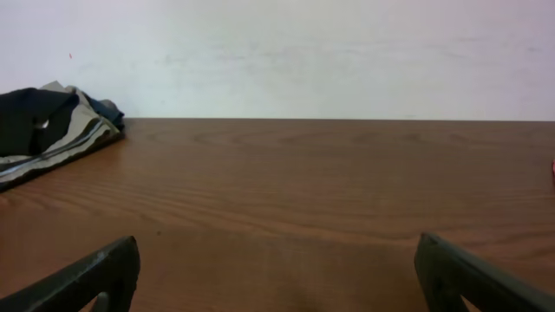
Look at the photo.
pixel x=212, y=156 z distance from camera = 50.9 centimetres
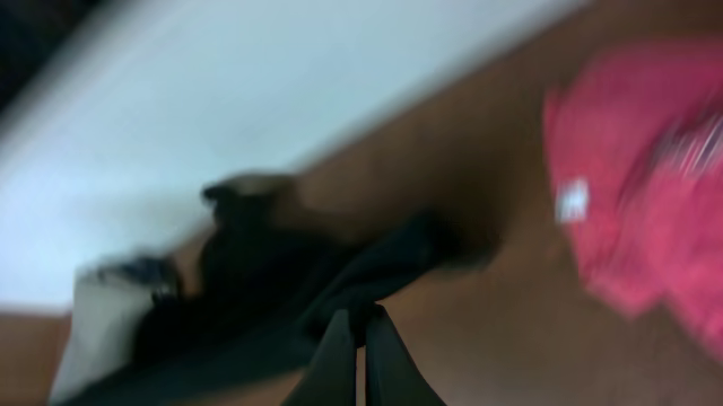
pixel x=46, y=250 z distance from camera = 77.7 centimetres
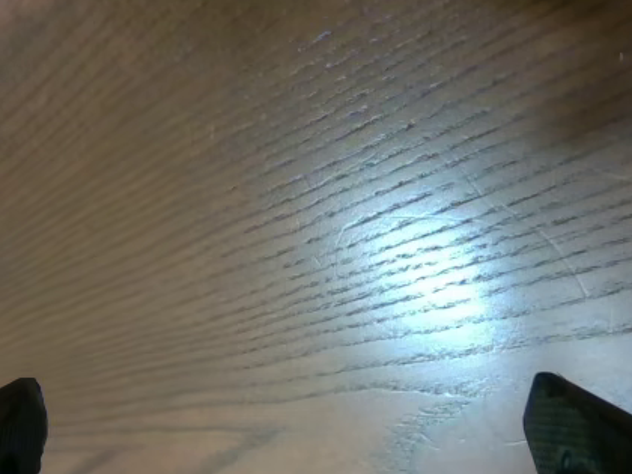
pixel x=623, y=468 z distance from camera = 7.2 centimetres
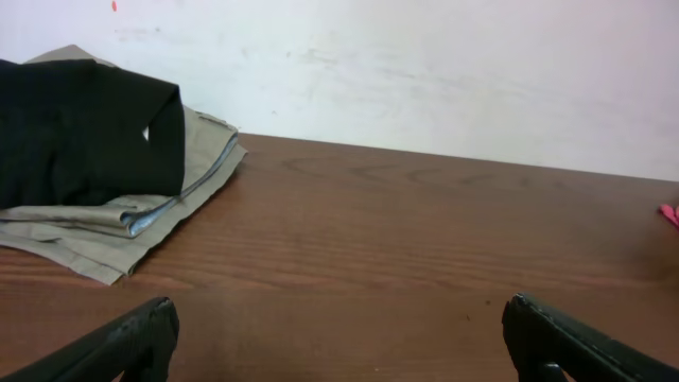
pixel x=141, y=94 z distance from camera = 38.3 centimetres
